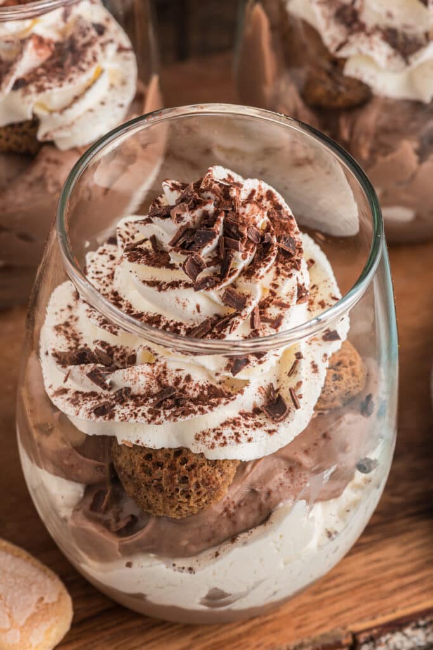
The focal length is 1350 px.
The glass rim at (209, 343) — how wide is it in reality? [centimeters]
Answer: 6.9 cm
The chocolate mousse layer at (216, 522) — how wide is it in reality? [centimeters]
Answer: 7.3 cm
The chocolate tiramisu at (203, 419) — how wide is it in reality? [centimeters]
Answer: 7.9 cm
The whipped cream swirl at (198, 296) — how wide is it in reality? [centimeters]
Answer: 6.6 cm
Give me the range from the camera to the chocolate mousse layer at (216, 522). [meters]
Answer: 0.292 m
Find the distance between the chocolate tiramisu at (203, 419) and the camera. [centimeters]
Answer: 28.6 cm
